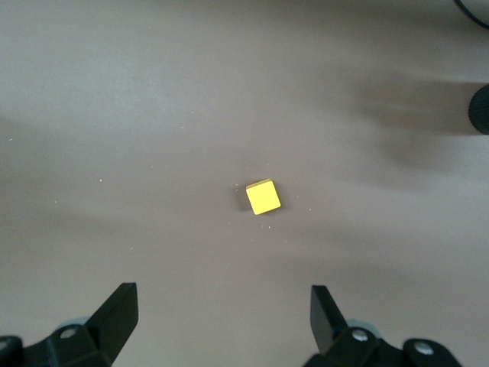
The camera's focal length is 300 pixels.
Straight-line range from the fingertips to the yellow block: thirty-seven centimetres.
